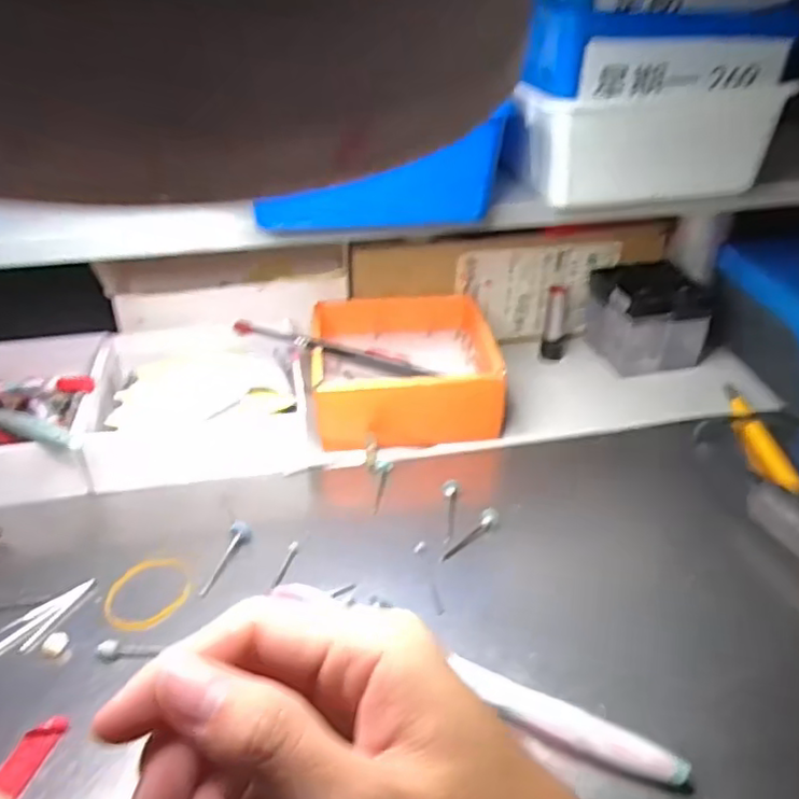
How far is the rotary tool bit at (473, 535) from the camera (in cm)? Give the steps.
Edge pixels: (445, 561), (496, 510)
Real size ≈ 3.9 cm
Size in the image = √((496 - 445)² + (561 - 510)²) = 72 px
Focal length ≈ 710 px
Depth = focal length · real size / size in the image = 710 · 3.9 / 72 = 38.5 cm
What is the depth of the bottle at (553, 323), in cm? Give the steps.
Edge pixels: (562, 285), (550, 361)
Real size ≈ 5.9 cm
Size in the image = √((562 - 550)² + (361 - 285)²) = 77 px
Depth = focal length · real size / size in the image = 710 · 5.9 / 77 = 54.4 cm
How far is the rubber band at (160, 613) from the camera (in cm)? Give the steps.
Edge pixels: (105, 595), (190, 595)
Real size ≈ 4.3 cm
Size in the image = 190 - 105 = 85 px
Depth = focal length · real size / size in the image = 710 · 4.3 / 85 = 35.9 cm
